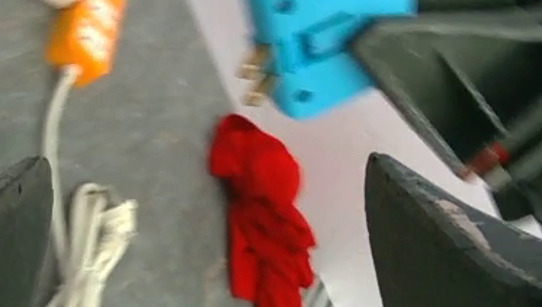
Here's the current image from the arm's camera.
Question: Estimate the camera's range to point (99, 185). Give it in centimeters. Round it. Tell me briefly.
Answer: Looks like 54cm.

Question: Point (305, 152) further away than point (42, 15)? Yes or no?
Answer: Yes

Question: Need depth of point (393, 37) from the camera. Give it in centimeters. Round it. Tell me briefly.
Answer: Estimated at 22cm.

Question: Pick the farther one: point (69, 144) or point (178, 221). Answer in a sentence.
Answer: I'd go with point (178, 221).

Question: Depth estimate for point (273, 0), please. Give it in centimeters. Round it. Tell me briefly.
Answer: Somewhere near 20cm.

